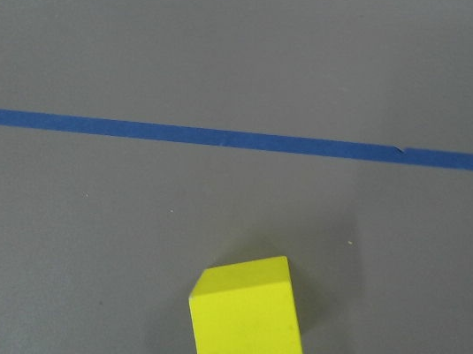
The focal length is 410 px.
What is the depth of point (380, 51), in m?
0.250
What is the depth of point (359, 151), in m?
0.249
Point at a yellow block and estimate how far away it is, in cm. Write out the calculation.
Pixel: (242, 301)
Endpoints: (192, 320), (294, 304)
Span in pixels = √((294 - 192)² + (320 - 304)²) = 103 px
Actual span ≈ 5.1 cm
Distance from the camera = focal length × actual span / span in pixels = 410 × 5.1 / 103 = 20.3 cm
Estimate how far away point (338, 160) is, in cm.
24.9
